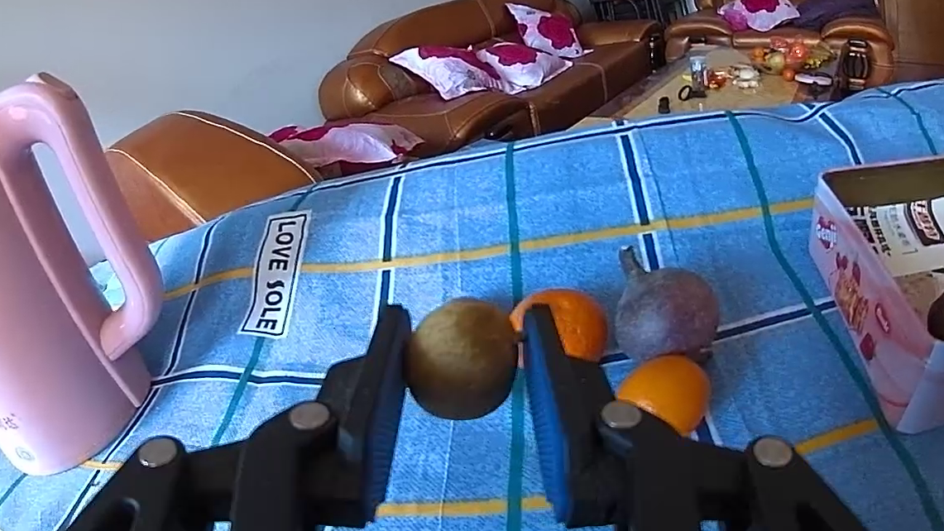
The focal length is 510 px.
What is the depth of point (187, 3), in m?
1.881
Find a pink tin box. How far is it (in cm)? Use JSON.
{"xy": [885, 221], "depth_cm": 22.7}
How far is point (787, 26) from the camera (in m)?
2.582
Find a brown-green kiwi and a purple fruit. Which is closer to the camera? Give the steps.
Brown-green kiwi: at (462, 348), depth ≈ 10.1 cm
Purple fruit: at (669, 307), depth ≈ 19.0 cm
Comparison: 10.1 < 19.0
Closer to the camera: brown-green kiwi
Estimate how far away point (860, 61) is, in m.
2.180
